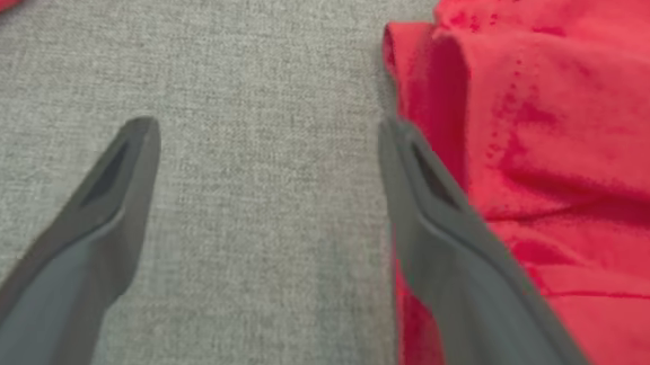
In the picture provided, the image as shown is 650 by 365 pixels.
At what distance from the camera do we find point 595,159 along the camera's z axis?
0.130 m

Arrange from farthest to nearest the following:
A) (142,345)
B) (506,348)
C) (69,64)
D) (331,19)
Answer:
(331,19) > (69,64) > (142,345) > (506,348)

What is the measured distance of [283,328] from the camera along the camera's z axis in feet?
0.405

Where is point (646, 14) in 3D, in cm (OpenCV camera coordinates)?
(9.4, -5.0, 16.9)

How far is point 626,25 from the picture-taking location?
162 millimetres

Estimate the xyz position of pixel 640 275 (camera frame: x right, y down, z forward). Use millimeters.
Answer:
(73, 21, 142)

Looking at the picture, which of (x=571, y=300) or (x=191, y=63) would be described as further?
(x=191, y=63)

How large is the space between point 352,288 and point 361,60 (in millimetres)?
69

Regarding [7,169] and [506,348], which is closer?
[506,348]

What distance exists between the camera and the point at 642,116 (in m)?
0.131

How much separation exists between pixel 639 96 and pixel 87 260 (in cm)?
12.0

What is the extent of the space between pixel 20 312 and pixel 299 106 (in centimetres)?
9.7

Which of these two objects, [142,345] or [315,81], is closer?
[142,345]

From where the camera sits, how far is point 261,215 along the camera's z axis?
13.3cm

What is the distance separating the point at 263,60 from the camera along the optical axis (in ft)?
0.507

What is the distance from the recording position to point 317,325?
12.5 cm

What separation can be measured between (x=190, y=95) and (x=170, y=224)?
3.7 centimetres

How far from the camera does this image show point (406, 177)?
0.093 metres

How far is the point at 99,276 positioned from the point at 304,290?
58 mm

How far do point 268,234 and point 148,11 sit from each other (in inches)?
3.04

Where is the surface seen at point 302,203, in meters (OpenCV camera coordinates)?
(-0.006, 0.005, 0.137)

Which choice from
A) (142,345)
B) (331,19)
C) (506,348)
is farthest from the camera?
(331,19)

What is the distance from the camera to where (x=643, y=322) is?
0.124 meters
